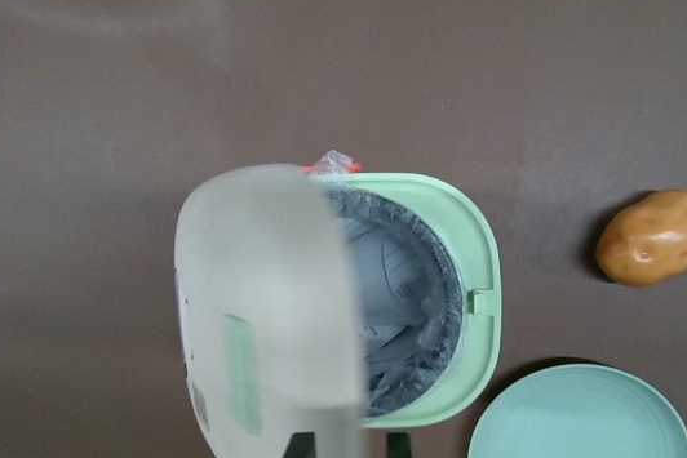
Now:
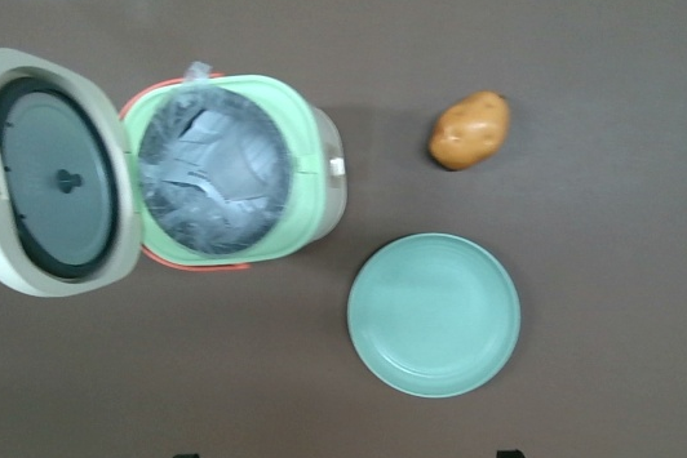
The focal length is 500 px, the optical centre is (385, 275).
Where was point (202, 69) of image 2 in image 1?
[338, 160]
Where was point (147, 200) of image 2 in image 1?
hidden
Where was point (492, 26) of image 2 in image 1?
[685, 100]
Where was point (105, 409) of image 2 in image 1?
out of view
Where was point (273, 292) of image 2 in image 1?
hidden
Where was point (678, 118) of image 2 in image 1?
out of view
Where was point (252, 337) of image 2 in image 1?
out of view
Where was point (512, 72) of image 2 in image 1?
out of view
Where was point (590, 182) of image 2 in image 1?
out of view
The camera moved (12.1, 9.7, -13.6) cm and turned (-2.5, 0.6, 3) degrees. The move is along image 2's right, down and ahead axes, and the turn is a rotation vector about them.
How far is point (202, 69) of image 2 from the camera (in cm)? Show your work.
Same point in image 1: (338, 160)
Lens distortion: small
Without the rotation = (338, 160) rotated by (2.5, -0.6, -3) degrees = (326, 139)
Parallax in x = 326 - 202 = 124 px
Pixels from centre = 326 - 385 = -59 px
Depth = (focal length * move right - pixels from centre * move ahead) / parallax = (500 * 12.1 - (-59) * (-13.6)) / 124 = (6050 - 802.4) / 124 = 5247.6 / 124 = 42.3 cm
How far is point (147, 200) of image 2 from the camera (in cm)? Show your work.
Same point in image 1: hidden, so can't triangulate
Depth by eye ≈ 42.6 cm
